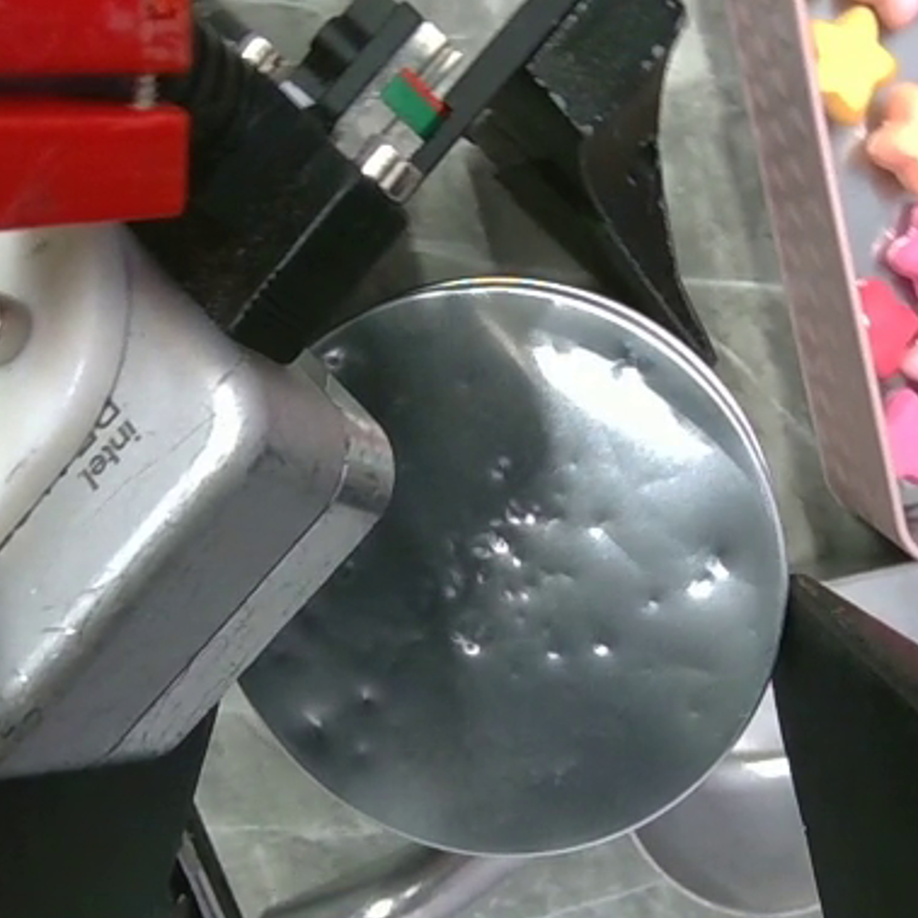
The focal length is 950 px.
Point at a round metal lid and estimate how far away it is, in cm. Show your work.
Pixel: (538, 652)
Edge pixels: (467, 850), (593, 298)
Span in the image = sqrt((593 - 467)**2 + (850 - 298)**2) = 566 px
Actual span ~ 8.4 cm
Distance from the camera = focal length * actual span / span in the image = 950 * 8.4 / 566 = 14.1 cm
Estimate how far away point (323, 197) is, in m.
0.07
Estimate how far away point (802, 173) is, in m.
0.20
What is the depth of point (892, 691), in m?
0.10
